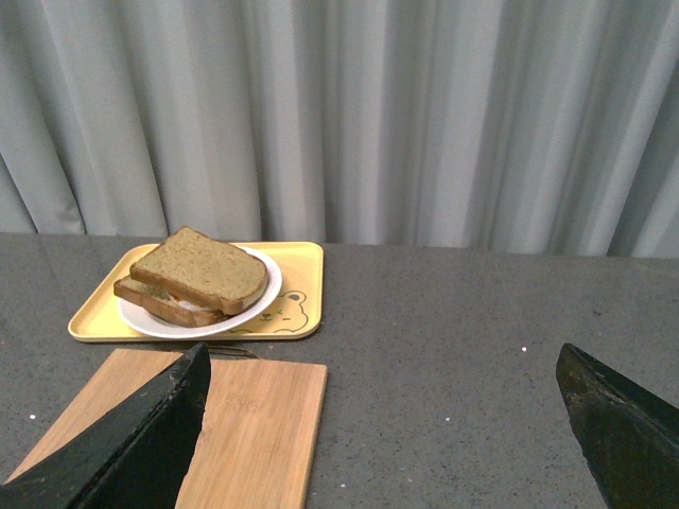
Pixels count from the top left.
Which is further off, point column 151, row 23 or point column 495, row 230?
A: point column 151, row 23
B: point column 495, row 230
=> B
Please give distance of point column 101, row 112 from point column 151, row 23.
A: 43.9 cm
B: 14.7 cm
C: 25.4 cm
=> B
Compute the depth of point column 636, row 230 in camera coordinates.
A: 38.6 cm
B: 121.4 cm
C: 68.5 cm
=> C
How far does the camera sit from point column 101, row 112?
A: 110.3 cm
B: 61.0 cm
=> B
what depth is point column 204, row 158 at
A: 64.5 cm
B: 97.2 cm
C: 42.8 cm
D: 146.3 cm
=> A
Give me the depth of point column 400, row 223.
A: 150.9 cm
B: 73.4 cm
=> B
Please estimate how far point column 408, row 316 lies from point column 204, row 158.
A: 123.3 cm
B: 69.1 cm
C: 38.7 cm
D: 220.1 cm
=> C
